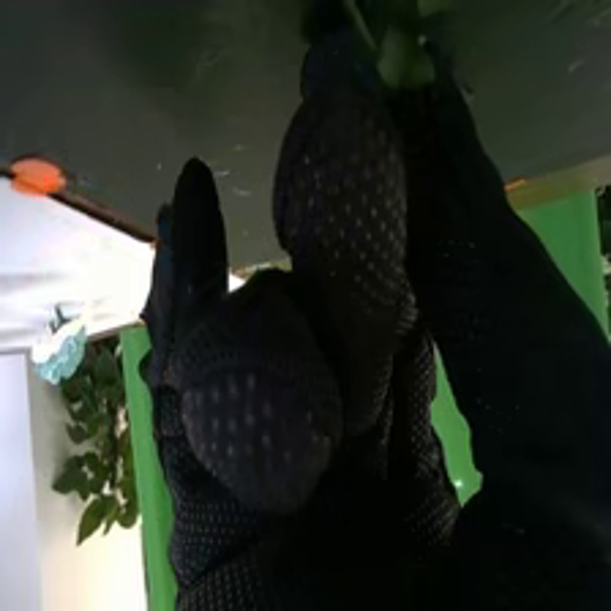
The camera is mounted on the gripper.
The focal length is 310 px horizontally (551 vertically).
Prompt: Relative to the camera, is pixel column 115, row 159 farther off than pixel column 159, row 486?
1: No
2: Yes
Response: 1: No

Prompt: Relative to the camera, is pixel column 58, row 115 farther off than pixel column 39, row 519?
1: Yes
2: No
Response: 2: No

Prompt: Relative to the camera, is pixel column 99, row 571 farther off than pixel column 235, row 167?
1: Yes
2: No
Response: 1: Yes

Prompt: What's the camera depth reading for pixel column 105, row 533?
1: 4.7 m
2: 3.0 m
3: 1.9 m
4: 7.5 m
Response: 2: 3.0 m

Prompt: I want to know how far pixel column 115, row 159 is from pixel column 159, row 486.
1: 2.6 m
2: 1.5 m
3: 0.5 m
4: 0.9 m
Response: 2: 1.5 m

